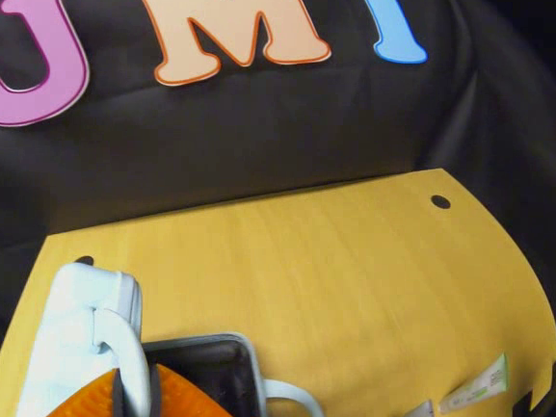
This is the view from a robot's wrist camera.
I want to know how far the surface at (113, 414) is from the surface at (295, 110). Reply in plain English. Around 47.0 cm, point to point.
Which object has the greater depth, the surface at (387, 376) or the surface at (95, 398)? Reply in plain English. The surface at (387, 376) lies farther out.
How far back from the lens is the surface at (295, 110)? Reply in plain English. The camera is 46.2 cm from the surface at (295, 110).
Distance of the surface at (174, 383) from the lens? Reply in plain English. Around 10.6 cm.
